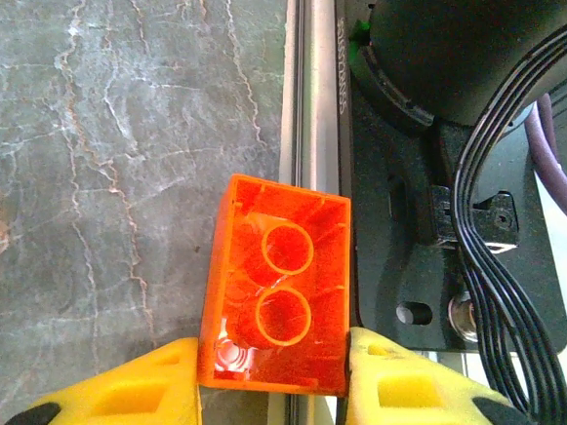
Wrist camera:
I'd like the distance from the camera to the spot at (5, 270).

3.7 in

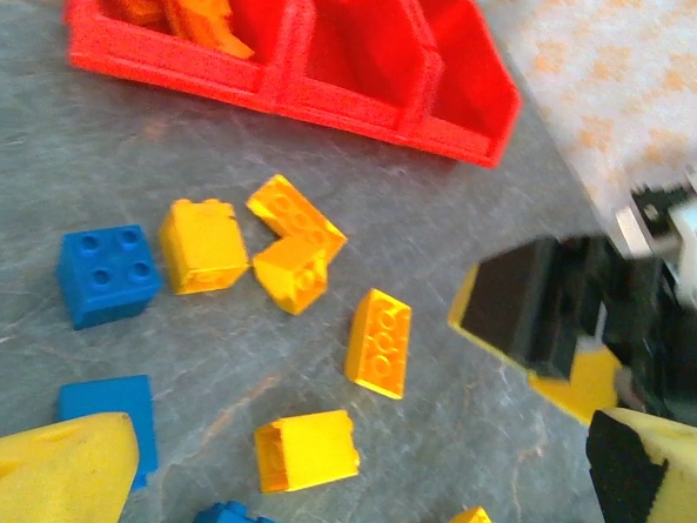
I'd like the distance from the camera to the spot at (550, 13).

27.2 in

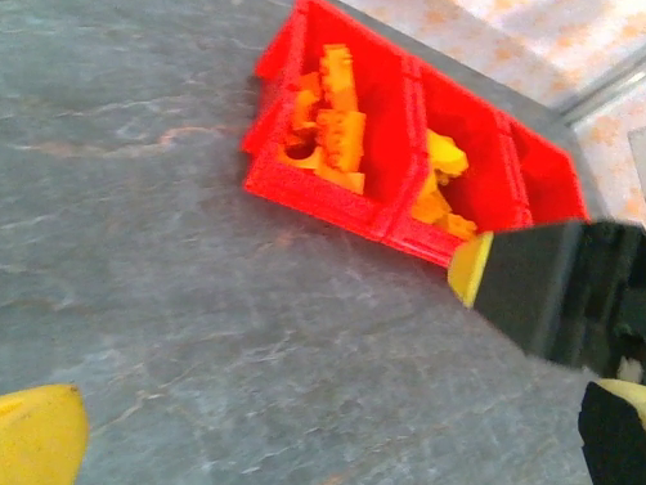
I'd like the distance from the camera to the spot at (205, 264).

13.4 in

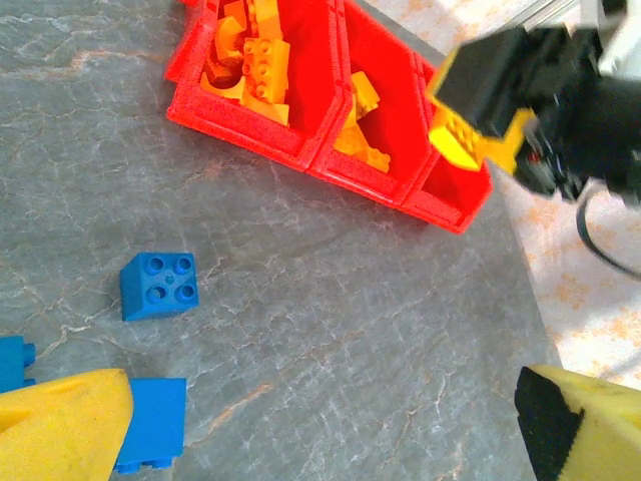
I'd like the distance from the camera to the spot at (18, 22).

9.8 in

